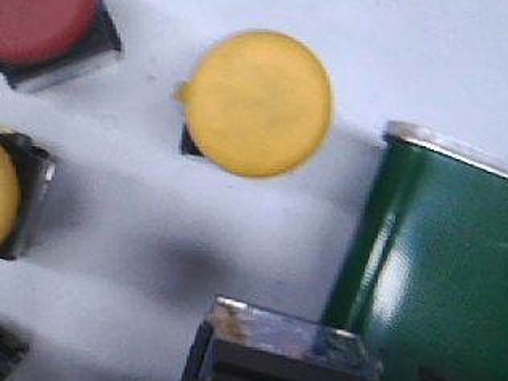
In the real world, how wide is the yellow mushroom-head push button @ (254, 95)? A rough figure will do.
~38 millimetres.
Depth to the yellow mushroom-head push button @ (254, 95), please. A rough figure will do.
~202 millimetres.
